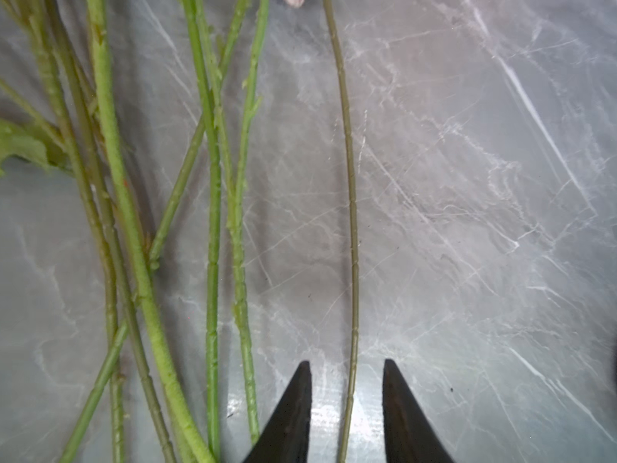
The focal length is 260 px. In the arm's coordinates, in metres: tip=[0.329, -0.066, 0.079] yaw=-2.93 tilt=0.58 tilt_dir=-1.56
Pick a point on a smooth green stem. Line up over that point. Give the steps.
Smooth green stem: pixel (214, 220)
Where the gripper would land: (330, 325)
Gap right in the picture ≈ -0.067 m
Gap up in the picture ≈ 0.059 m
Picture right, in the arm's axes = (cos(yaw), sin(yaw)) = (cos(-2.93), sin(-2.93)) = (-0.978, -0.210)
Picture up, in the arm's axes = (-sin(yaw), cos(yaw)) = (0.210, -0.978)
Move = gap right × picture right + gap up × picture up = -0.067 × (-0.978, -0.210) + 0.059 × (0.210, -0.978) = (0.078, -0.044) m
Goal = tip + move = (0.329, -0.066) + (0.078, -0.044) = (0.407, -0.110) m
Length of the move = √(0.078² + (-0.044)²) = 0.090 m
Lined up before moving (within 0.02 m)? 0.090 ≥ 0.02, so no
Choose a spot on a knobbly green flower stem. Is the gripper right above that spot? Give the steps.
Knobbly green flower stem: pixel (42, 44)
Where the gripper would land: (330, 325)
Gap right in the picture ≈ -0.146 m
Gap up in the picture ≈ 0.140 m
Picture right, in the arm's axes = (cos(yaw), sin(yaw)) = (cos(-2.93), sin(-2.93)) = (-0.978, -0.210)
Picture up, in the arm's axes = (-sin(yaw), cos(yaw)) = (0.210, -0.978)
Move = gap right × picture right + gap up × picture up = -0.146 × (-0.978, -0.210) + 0.140 × (0.210, -0.978) = (0.172, -0.106) m
Goal = tip + move = (0.329, -0.066) + (0.172, -0.106) = (0.501, -0.172) m
Length of the move = √(0.172² + (-0.106)²) = 0.202 m
Lined up (within 0.02 m)? 0.202 ≥ 0.02, so no
